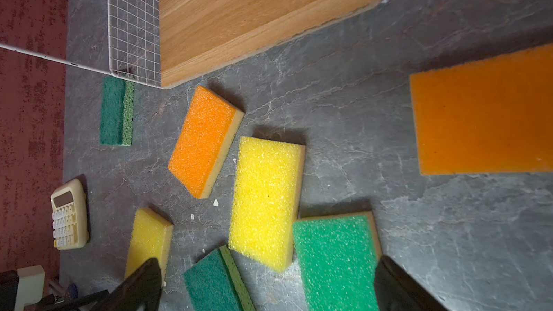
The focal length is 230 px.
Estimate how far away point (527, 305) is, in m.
0.149
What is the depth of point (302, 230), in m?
0.210
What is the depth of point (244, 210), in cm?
24.4
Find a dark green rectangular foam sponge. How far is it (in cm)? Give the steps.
Pixel: (117, 88)
Edges: (115, 145), (118, 78)
Size in the image = sqrt((118 - 115)^2 + (145 - 78)^2) = 67 px
Actual size: about 10.6 cm
Depth = focal length * actual size / size in the image = 230 * 10.6 / 67 = 36.4 cm
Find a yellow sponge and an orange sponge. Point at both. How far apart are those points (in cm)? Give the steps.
Yellow sponge: at (269, 167), depth: about 22.9 cm
Orange sponge: at (212, 121), depth: about 27.5 cm
Offset across the image: about 8.1 cm
Depth offset = 27.5 - 22.9 = 4.6 cm
Distance = sqrt(offset across the image^2 + depth offset^2) = sqrt(8.1^2 + 4.6^2) = 9.3 cm
